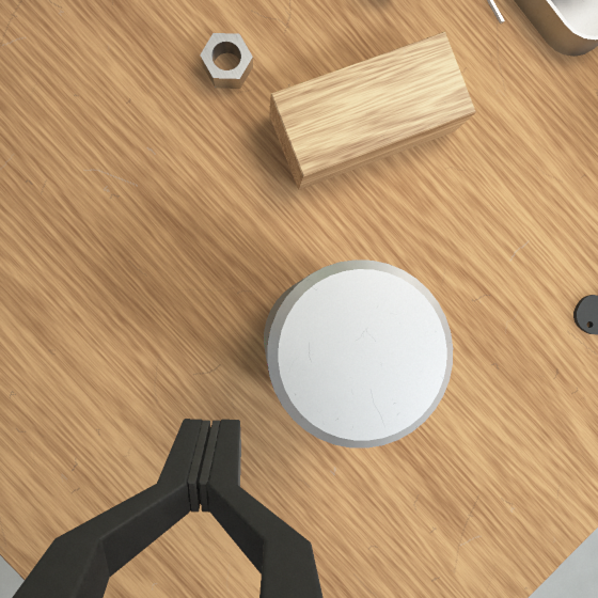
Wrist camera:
d(the can seen at <358, 352>, the block seen at <371, 110>): 14.7cm
camera-to-nut seen at <226, 46> distance: 30.2cm
the block seen at <371, 110> distance from lens: 28.2cm
the can seen at <358, 352> camera distance: 20.2cm
range to the surface at <501, 290>: 32.1cm
depth reading for the surface at <382, 61>: 28.3cm
the surface at <351, 397> camera depth: 20.1cm
